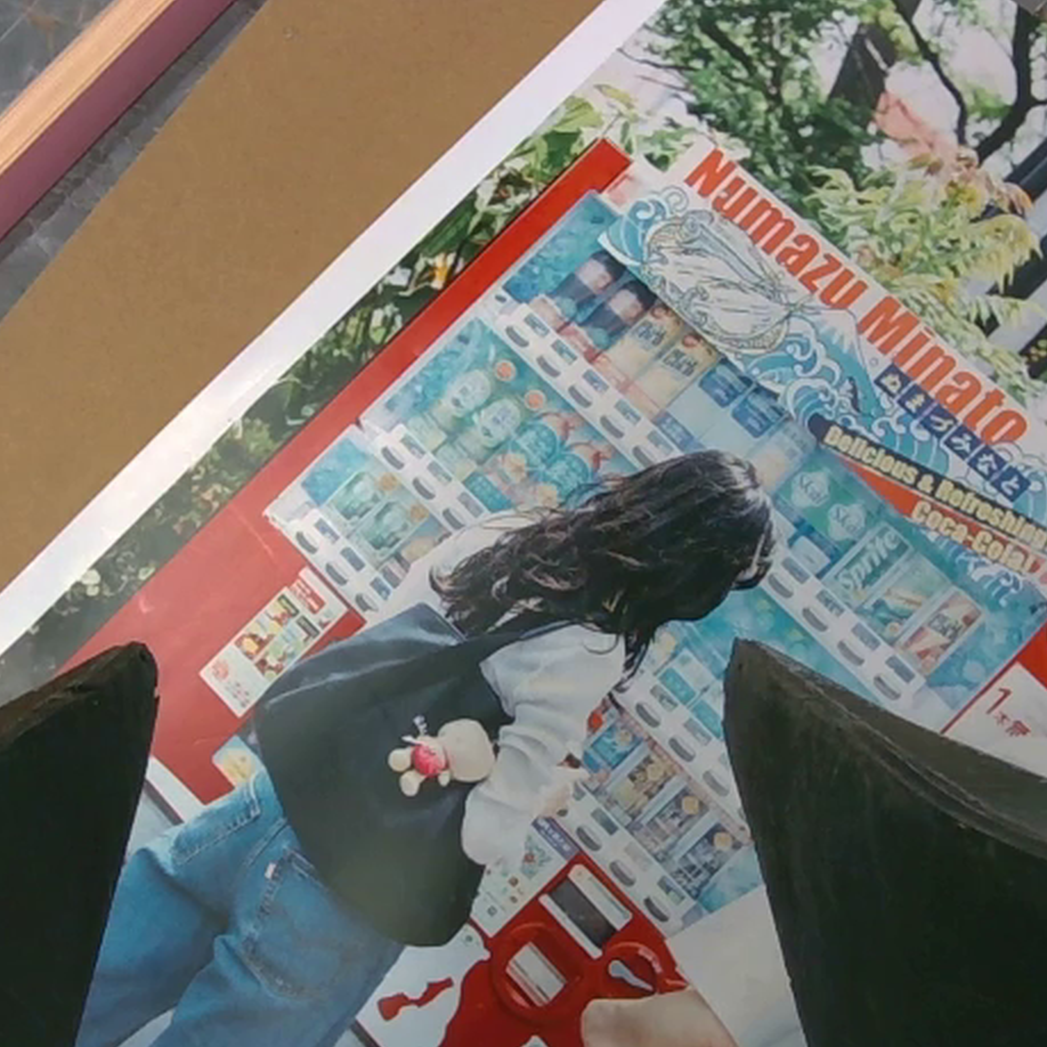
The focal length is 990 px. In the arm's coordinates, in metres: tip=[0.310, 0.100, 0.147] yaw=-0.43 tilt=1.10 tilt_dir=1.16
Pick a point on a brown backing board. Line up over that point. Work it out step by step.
Brown backing board: at (315, 122)
Going straight down, the gripper lands at: (458, 708)
Error right in the image ≈ -0.042 m
Error up in the image ≈ 0.175 m
Image right, in the arm's axes = (cos(yaw), sin(yaw)) = (cos(-0.43), sin(-0.43)) = (0.909, -0.417)
Image up, in the arm's axes = (-sin(yaw), cos(yaw)) = (0.417, 0.909)
Move = error right * image right + error up * image up = -0.042 * (0.909, -0.417) + 0.175 * (0.417, 0.909) = (0.035, 0.177) m
Goal = tip + move = (0.310, 0.100) + (0.035, 0.177) = (0.345, 0.277) m
Length of the move = sqrt(0.035^2 + 0.177^2) = 0.180 m
Lined up already (within 0.02 m)? 0.180 >= 0.02, so no
